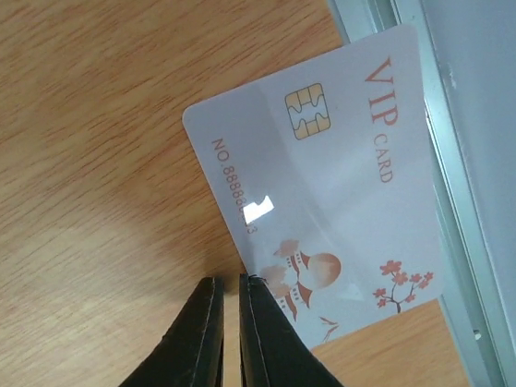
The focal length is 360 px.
<question>Not the length, the width: how wide is the white VIP credit card at pixel (312, 151)?</question>
<answer>53 mm</answer>
